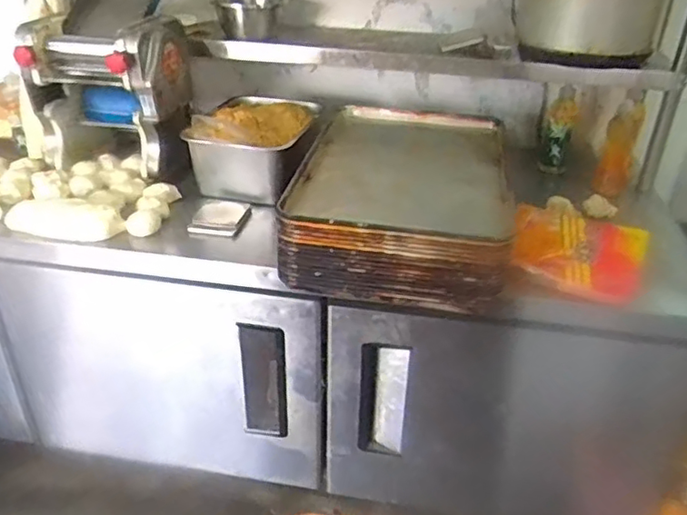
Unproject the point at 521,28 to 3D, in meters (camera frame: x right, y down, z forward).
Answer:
(0.422, -0.546, 1.419)

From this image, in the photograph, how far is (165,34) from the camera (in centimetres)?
135.7

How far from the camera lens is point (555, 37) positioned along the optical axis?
4.382ft

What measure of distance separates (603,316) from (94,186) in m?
1.162

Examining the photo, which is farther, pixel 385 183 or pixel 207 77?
pixel 207 77

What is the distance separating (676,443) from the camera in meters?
1.552

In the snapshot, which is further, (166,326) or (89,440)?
(89,440)

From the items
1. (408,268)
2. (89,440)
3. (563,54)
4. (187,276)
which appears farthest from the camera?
(89,440)

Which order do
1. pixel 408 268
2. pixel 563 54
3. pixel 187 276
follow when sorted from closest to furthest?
1. pixel 408 268
2. pixel 187 276
3. pixel 563 54

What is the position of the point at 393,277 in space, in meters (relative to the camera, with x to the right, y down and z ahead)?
(0.085, 0.034, 1.045)

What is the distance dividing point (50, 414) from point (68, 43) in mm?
927

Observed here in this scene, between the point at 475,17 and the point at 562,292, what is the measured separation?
815 millimetres

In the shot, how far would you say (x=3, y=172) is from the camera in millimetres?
1454

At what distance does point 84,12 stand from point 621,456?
70.53 inches

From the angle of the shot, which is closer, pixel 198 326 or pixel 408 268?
pixel 408 268

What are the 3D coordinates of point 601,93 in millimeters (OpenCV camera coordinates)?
(688, -441, 1597)

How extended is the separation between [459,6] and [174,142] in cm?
83.6

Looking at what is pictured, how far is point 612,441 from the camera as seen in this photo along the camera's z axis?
5.265 feet

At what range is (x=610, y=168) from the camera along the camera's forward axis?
4.588ft

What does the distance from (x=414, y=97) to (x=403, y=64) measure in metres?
0.368

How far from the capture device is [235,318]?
1.263 meters

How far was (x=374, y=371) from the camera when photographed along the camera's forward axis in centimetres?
129.7

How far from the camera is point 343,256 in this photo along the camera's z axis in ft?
3.401
